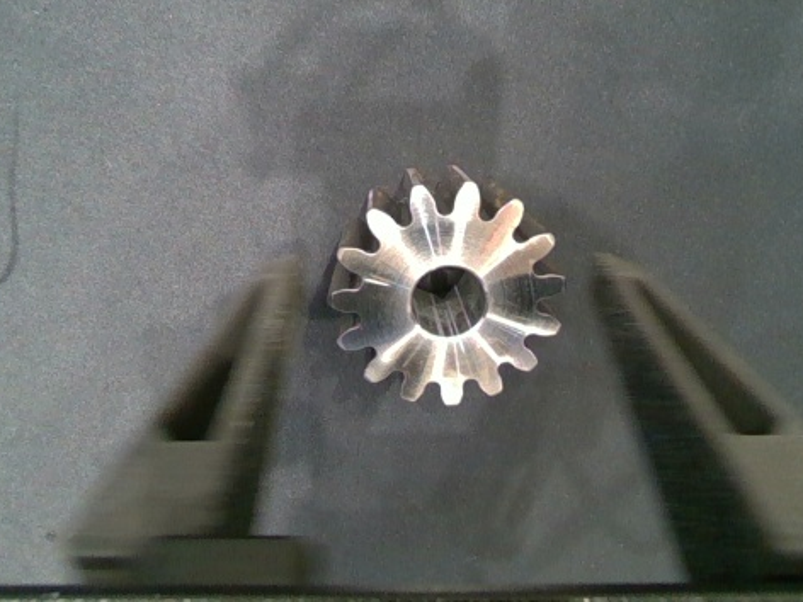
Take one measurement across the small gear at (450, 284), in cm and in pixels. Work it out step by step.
Real size ≈ 3.8 cm
Edge pixels: (402, 373), (494, 204)
Apparent size = sqrt((494 - 402)^2 + (373 - 204)^2) = 192 px
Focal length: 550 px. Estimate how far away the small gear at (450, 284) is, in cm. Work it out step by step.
Distance = focal length * real size / apparent size = 550 * 3.8 / 192 = 10.9 cm
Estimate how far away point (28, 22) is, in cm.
12.3
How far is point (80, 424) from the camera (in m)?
0.16
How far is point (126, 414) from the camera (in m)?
0.16
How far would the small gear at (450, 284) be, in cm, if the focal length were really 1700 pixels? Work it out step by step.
Distance = focal length * real size / apparent size = 1700 * 3.8 / 192 = 33.6 cm
